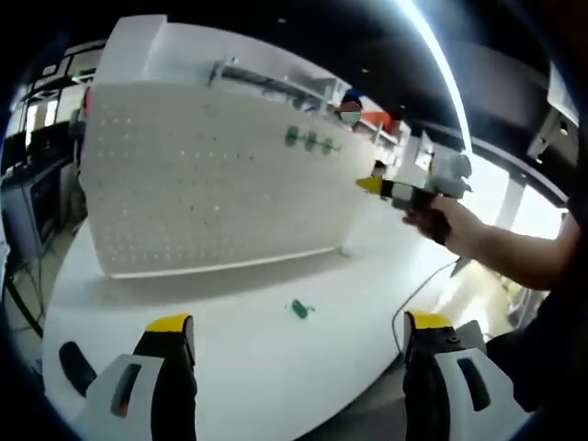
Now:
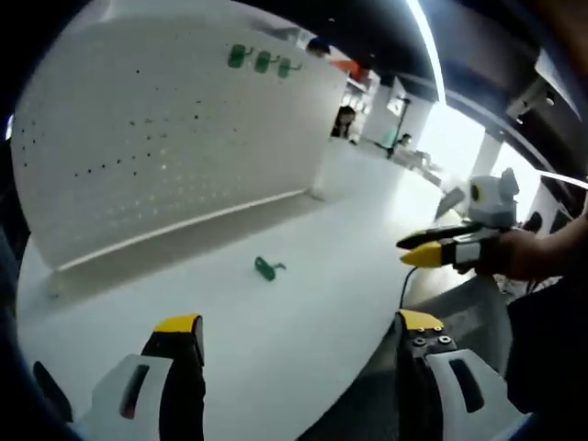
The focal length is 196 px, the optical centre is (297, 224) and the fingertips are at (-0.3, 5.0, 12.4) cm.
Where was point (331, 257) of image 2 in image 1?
[352, 306]
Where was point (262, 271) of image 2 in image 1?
[297, 311]
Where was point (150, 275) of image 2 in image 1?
[199, 302]
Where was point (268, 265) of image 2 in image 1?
[303, 307]
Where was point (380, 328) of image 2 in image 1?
[382, 363]
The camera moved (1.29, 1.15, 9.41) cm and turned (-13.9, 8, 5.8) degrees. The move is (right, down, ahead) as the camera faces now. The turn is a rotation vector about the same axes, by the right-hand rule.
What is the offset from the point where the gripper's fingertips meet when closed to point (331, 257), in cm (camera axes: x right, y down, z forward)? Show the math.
In image 1: (352, 306)
Lens distortion: small
Without the rotation = (352, 306) rotated by (13.9, -8, -5.8) degrees = (326, 249)
Disparity in y = 249 − 257 = -8 px, too small to triangulate
Depth by eye ≈ 37.3 cm
Right of the camera ≈ 6.6 cm
Down from the camera ≈ 6.5 cm
Offset = (right, down, depth) − fingertips = (6.6, 6.5, 37.3) − (-0.3, 5.0, 12.4) = (6.9, 1.5, 24.9) cm
If I closed now, would that point be between the fingertips? no
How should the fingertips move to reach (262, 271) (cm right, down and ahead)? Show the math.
In image 1: (297, 311)
Lens distortion: too large to triangulate
Depth by eye ≈ 30.0 cm
Right of the camera ≈ -5.5 cm
Down from the camera ≈ 7.5 cm
Offset = (right, down, depth) − fingertips = (-5.5, 7.5, 30.0) − (-0.3, 5.0, 12.4) = (-5.2, 2.5, 17.6) cm
If I closed now, would that point be between the fingertips? no
